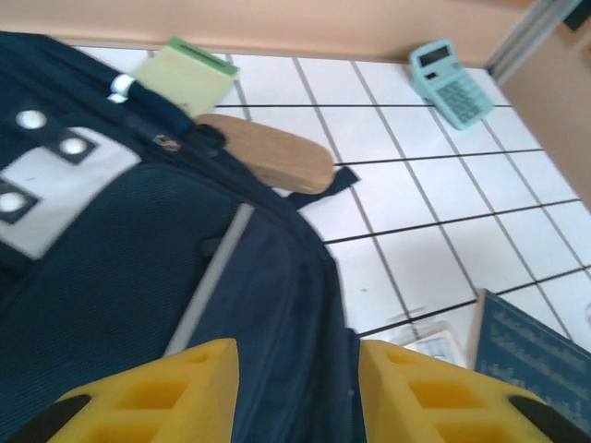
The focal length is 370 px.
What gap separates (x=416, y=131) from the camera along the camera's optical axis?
0.53 m

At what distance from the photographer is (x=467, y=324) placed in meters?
0.39

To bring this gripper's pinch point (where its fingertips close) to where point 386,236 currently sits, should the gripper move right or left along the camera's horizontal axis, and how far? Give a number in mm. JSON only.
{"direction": "right", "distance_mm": 104}

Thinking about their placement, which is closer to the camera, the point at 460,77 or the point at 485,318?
the point at 485,318

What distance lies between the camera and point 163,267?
0.824 feet

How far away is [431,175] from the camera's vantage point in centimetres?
49.2

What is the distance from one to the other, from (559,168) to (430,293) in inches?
17.68

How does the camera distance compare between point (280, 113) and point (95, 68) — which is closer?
point (95, 68)

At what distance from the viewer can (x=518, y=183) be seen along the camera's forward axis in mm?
541

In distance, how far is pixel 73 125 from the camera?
0.28m

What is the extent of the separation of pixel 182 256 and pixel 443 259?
0.997ft

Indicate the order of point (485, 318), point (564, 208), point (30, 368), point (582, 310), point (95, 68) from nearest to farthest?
1. point (30, 368)
2. point (95, 68)
3. point (485, 318)
4. point (582, 310)
5. point (564, 208)

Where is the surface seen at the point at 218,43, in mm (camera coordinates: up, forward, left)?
(252, 508, 106)

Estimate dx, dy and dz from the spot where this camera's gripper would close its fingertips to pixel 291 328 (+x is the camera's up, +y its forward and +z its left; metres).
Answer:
(-0.041, 0.168, 0.003)

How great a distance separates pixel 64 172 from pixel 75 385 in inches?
5.73

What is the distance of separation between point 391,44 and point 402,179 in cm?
28.3

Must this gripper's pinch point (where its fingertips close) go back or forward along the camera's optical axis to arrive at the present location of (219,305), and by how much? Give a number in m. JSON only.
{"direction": "forward", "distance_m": 0.157}

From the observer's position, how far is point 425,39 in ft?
2.05

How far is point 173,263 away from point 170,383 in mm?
191

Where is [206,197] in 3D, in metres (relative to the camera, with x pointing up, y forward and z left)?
(0.021, 0.283, 0.068)

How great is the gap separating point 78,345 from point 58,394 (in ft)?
0.09

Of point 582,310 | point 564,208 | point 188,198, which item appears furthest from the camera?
point 564,208

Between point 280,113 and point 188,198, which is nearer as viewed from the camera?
point 188,198

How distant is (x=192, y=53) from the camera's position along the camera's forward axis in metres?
0.45

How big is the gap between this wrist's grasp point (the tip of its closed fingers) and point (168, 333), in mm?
167

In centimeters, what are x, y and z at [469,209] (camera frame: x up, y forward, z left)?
(1.9, 48.0, -23.2)

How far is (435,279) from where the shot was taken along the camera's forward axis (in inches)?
15.99
